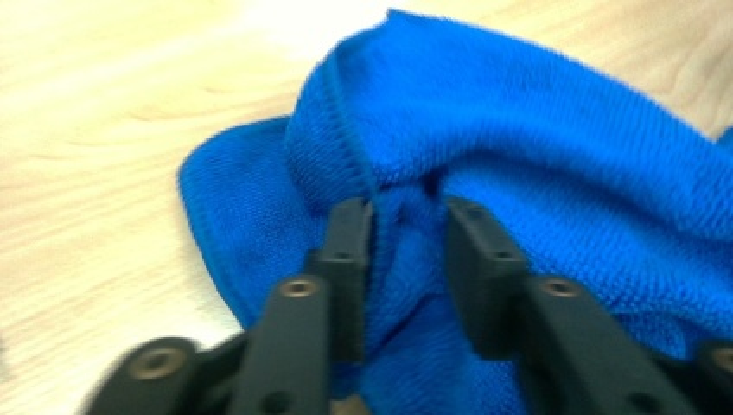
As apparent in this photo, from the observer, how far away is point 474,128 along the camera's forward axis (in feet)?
0.360

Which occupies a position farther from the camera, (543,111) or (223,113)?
(223,113)

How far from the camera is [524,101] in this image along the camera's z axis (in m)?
0.124

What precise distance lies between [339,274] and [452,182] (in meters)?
0.055

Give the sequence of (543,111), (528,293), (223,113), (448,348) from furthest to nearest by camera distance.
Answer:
1. (223,113)
2. (543,111)
3. (448,348)
4. (528,293)

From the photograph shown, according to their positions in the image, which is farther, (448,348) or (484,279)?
(448,348)

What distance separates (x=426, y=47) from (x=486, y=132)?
0.045 meters

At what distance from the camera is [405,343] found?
97 millimetres

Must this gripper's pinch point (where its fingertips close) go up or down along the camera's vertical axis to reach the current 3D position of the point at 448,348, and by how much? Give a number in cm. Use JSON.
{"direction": "down", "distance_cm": 2.8}

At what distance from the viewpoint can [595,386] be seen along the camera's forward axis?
0.047m

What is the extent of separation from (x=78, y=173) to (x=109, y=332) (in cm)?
6.2

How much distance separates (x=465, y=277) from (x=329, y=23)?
152mm

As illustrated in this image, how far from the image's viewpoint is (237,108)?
0.516ft

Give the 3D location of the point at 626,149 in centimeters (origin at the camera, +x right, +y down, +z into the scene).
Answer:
(7.7, -1.7, 11.1)

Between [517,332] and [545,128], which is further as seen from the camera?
[545,128]

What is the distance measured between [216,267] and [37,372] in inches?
2.57

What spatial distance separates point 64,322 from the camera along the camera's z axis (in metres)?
0.116

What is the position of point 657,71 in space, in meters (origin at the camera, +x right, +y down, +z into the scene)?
(0.150, -0.070, 0.192)

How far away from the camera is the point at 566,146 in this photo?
0.361 feet

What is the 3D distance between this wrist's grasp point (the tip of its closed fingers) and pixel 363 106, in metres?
0.041

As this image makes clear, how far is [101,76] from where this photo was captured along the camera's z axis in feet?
0.517

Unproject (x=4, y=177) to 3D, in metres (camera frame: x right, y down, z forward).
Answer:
(-0.131, -0.011, 0.135)

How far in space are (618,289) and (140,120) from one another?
17.4cm

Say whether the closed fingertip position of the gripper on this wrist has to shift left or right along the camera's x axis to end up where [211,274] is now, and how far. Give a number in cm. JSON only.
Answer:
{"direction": "left", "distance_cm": 5.4}

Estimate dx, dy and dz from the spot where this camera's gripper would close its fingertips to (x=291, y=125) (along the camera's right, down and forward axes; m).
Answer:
(-0.033, -0.033, 0.003)

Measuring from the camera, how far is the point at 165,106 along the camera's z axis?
0.506 feet

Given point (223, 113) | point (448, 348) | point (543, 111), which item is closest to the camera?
point (448, 348)
